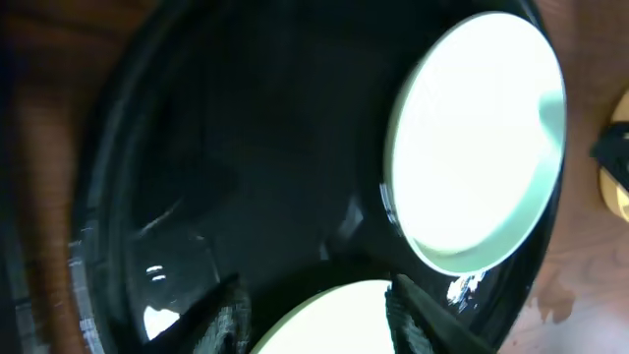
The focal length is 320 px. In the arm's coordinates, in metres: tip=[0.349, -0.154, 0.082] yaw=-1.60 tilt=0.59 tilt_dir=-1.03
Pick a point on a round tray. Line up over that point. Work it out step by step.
Round tray: pixel (230, 178)
Where the gripper would land: (235, 218)
Gap right in the image ≈ -0.002 m
Gap up in the image ≈ 0.021 m
Image right, in the arm's axes = (cos(yaw), sin(yaw)) = (cos(-1.60), sin(-1.60)) = (-0.029, -1.000)
Image up, in the arm's axes = (-sin(yaw), cos(yaw)) = (1.000, -0.029)
Move = gap right · image right + gap up · image up = -0.002 · (-0.029, -1.000) + 0.021 · (1.000, -0.029) = (0.021, 0.001) m
Target = tip + move = (0.349, -0.154) + (0.021, 0.001) = (0.370, -0.153) m
Length of the move = √(0.021² + 0.001²) = 0.021 m
Lined up to begin with (within 0.02 m)? 0.021 ≥ 0.02, so no
